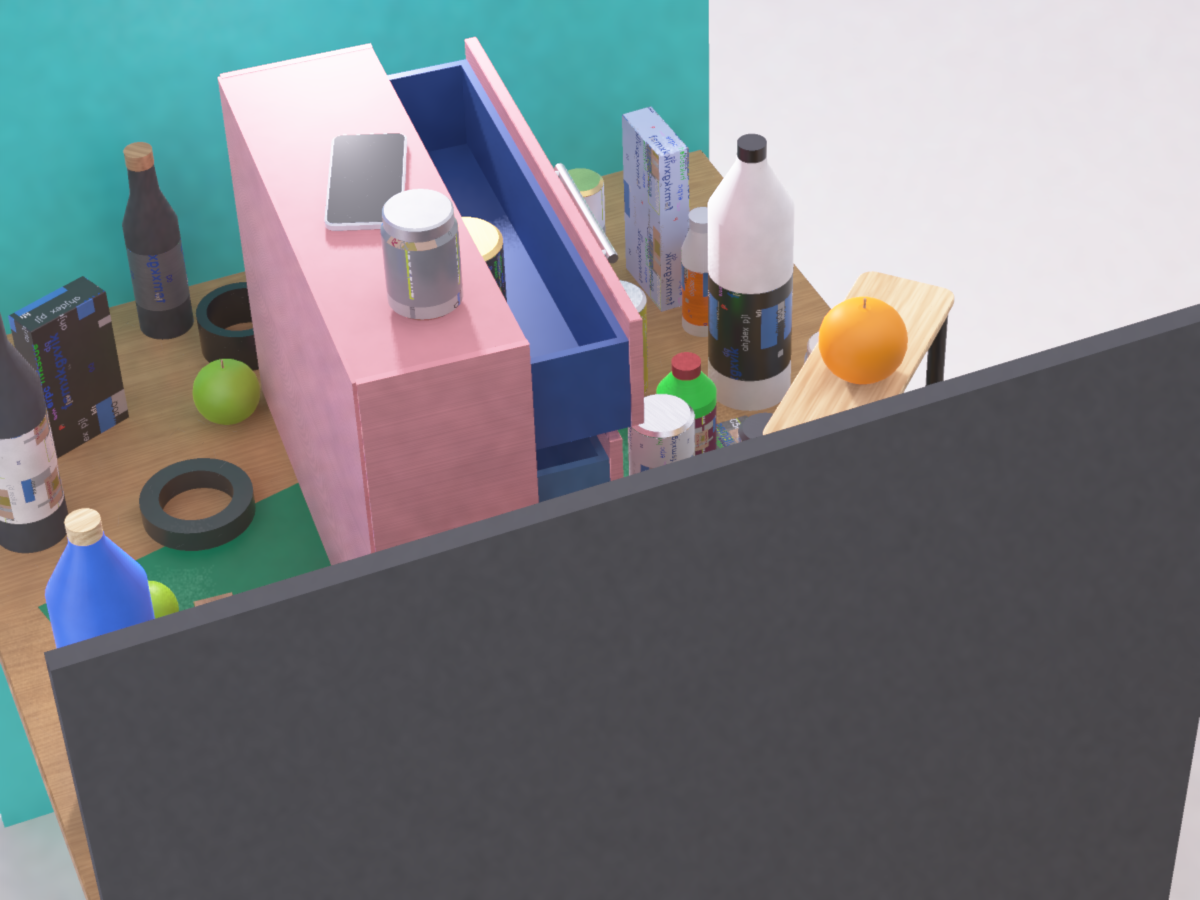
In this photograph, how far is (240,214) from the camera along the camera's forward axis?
269.9 centimetres

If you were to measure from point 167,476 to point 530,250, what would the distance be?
461mm

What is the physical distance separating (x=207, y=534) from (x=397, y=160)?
44.9 cm

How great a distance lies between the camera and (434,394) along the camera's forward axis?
228.1 centimetres

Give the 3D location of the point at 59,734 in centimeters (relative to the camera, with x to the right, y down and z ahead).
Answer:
(-50.5, 26.6, 249.6)

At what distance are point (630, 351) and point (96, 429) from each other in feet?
2.42

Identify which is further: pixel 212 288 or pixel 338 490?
pixel 212 288

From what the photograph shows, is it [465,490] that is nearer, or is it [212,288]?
[465,490]

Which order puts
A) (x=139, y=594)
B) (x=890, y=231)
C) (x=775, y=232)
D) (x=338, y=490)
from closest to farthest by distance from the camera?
(x=139, y=594) → (x=338, y=490) → (x=775, y=232) → (x=890, y=231)

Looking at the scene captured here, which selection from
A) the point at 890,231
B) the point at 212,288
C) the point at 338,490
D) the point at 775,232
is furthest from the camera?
the point at 890,231

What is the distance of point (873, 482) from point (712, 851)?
390 mm

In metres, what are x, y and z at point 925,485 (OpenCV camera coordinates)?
(0.255, 0.028, 2.095)

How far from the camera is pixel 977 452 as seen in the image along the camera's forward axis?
6.876 ft

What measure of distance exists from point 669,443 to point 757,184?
27.7cm

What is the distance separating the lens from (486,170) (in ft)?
8.81

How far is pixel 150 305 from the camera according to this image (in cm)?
291.9

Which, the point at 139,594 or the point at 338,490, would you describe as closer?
the point at 139,594

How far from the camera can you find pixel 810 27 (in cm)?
482.5

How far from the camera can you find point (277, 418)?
9.195 ft

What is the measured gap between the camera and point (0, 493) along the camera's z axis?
263.9 centimetres

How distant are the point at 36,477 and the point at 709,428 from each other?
0.67 meters

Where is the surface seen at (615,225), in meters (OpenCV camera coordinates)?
(0.018, -0.259, 3.088)

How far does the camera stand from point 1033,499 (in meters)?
2.16
